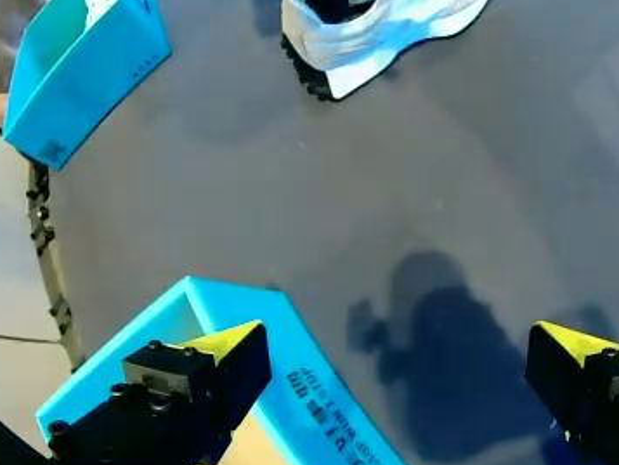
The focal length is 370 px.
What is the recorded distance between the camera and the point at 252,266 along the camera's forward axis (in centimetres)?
37.5

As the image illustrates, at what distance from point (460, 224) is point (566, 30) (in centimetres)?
27.8

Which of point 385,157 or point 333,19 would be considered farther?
point 385,157

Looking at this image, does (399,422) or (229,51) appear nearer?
(399,422)

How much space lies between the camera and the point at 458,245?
30.8 centimetres

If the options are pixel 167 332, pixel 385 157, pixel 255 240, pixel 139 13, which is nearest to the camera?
pixel 167 332

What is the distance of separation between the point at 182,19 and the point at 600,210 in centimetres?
65.4

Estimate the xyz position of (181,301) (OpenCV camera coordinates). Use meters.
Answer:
(-0.088, 0.047, 0.234)

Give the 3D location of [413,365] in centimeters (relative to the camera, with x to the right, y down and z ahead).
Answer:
(8.6, 12.0, 30.2)

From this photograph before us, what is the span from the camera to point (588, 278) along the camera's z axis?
258 millimetres

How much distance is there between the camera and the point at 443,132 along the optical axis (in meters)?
0.333

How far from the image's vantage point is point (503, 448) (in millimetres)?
257

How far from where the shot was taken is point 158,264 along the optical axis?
16.56 inches

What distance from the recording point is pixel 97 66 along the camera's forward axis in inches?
17.53

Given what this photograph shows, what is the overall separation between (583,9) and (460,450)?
0.523 meters

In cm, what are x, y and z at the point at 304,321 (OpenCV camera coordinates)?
(-0.7, 8.5, 34.4)

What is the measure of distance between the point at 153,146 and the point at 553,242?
49.2cm

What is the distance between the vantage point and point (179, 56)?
49.6cm

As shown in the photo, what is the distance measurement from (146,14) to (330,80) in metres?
0.357

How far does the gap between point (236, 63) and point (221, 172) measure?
15.6 centimetres

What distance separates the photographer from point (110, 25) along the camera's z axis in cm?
40.0

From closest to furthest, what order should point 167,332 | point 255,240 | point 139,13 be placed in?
point 167,332, point 255,240, point 139,13

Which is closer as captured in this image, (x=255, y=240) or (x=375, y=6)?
(x=375, y=6)
